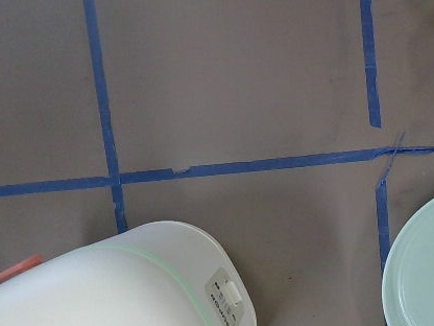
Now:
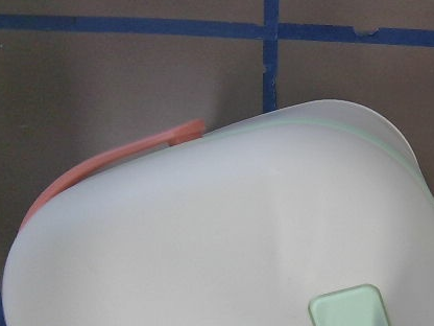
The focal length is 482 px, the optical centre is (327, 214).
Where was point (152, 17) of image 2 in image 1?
[28, 182]
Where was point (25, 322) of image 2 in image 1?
out of view
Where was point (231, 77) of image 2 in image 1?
[91, 215]
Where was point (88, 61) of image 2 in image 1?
out of view
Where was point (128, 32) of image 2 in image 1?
[12, 195]
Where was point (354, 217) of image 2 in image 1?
[116, 299]
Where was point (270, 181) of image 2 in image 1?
[64, 286]
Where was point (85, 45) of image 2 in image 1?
out of view
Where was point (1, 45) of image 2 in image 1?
out of view
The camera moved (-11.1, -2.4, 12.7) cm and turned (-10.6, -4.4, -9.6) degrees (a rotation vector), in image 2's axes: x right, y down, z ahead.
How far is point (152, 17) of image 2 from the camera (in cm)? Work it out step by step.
Same point in image 1: (28, 182)
Lens distortion: small
Without the rotation = (28, 182) rotated by (10.6, 4.4, 9.6) degrees = (83, 47)
Parallax in x = 83 − 152 = -69 px
Pixels from centre = 83 − 327 = -244 px
Depth = (focal length × move right − pixels from centre × move ahead) / parallax = (482 × (-11.1) − (-244) × 12.7) / (-69) = (-5350.2 − (-3098.8)) / (-69) = -2251.4 / (-69) = 32.6 cm
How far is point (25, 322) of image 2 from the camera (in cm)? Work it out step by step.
Same point in image 1: out of view, so can't triangulate
Depth ≈ 18.8 cm
